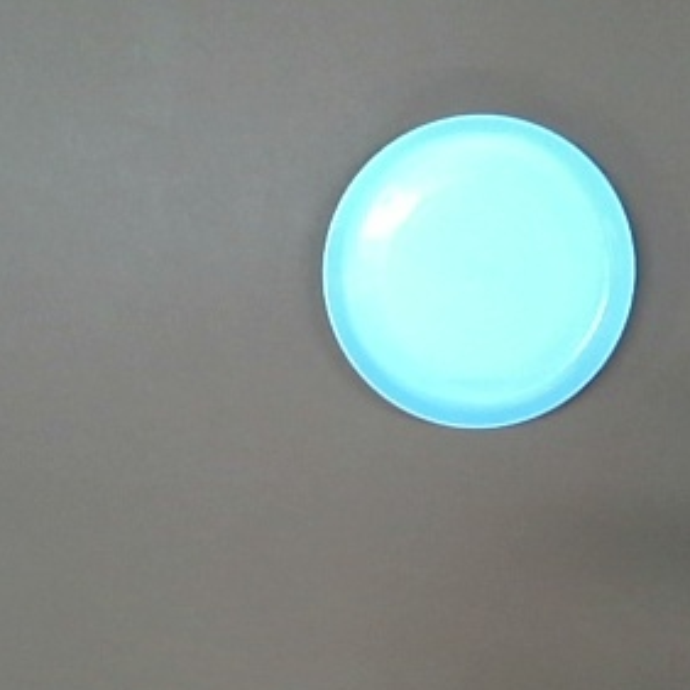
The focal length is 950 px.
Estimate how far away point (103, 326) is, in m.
0.616
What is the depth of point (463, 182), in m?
0.568
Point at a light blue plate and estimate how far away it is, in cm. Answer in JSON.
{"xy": [480, 260], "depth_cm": 57.5}
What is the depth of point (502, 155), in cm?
56.1
